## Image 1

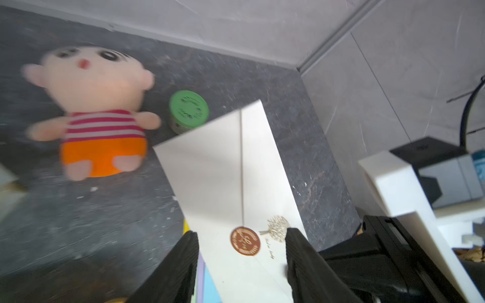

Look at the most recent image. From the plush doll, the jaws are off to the right as seen in the photo.
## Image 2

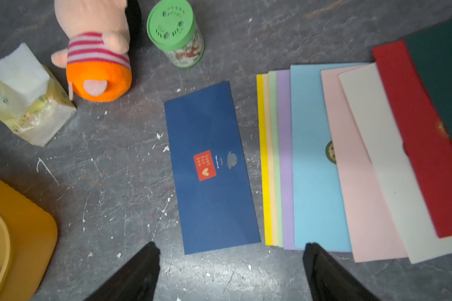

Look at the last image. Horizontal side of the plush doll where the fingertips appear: right
